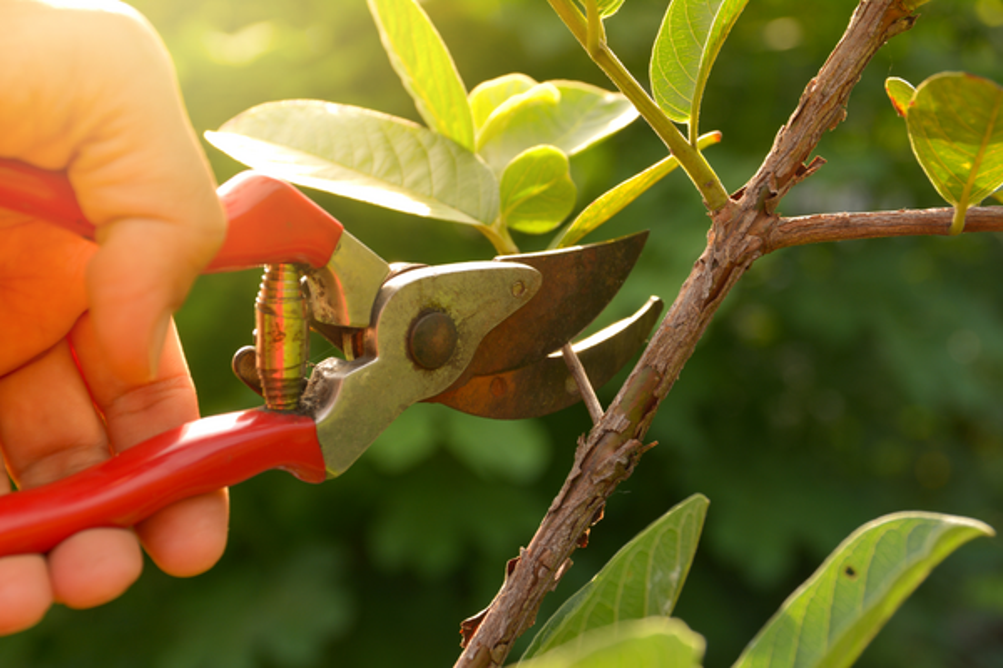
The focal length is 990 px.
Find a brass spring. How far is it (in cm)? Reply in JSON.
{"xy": [281, 336], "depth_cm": 20.2}
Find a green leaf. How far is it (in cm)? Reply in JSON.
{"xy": [363, 157], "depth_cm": 20.8}
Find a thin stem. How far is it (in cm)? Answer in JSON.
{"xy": [582, 383], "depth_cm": 22.1}
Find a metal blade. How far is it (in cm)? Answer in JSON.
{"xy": [554, 373], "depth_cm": 23.3}
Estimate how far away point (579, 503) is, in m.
0.196
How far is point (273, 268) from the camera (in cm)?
20.3
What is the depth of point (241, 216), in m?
0.191
